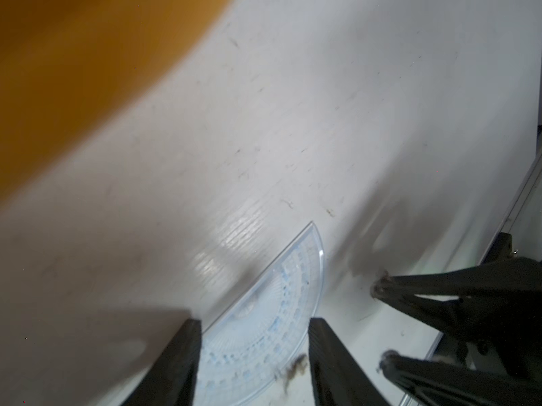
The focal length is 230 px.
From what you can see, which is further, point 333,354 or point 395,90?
point 395,90

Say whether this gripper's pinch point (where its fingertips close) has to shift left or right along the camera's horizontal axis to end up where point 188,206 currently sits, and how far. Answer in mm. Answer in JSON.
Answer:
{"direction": "left", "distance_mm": 26}

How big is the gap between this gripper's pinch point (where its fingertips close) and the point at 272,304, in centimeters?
2.9

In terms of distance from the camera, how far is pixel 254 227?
0.11 metres

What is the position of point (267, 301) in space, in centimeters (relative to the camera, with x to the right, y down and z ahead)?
(-0.2, 4.9, 12.2)

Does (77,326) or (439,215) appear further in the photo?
(439,215)

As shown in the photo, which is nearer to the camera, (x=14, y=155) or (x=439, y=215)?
(x=14, y=155)

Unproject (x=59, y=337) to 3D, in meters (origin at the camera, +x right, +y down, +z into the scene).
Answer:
(-0.070, 0.042, 0.072)

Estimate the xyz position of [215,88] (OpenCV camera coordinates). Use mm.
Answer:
(-21, -40, 83)

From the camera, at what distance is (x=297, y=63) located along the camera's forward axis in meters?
0.10

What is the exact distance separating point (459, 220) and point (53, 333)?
1.080ft

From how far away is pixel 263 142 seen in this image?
0.323 ft

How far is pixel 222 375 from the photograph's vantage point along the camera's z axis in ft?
0.36

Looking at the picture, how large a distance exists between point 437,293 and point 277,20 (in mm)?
155

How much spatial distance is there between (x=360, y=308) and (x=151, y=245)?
0.506 ft

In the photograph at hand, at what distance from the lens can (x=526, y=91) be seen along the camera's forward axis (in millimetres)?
318

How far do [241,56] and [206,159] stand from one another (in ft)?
0.13

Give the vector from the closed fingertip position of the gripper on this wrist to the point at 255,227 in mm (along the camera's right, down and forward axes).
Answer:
(-1, -38, 12)

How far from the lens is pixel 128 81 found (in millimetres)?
68

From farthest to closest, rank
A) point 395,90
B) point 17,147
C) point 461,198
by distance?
point 461,198, point 395,90, point 17,147

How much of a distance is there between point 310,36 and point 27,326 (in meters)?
0.15

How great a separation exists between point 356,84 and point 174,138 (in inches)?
3.91

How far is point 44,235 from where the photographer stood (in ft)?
0.21

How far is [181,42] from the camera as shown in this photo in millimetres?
74

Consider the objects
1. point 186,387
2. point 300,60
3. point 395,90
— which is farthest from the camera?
point 395,90

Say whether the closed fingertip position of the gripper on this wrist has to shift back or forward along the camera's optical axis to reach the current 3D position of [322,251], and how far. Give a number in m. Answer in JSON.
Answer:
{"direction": "forward", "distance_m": 0.042}

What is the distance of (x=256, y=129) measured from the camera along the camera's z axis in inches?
3.75
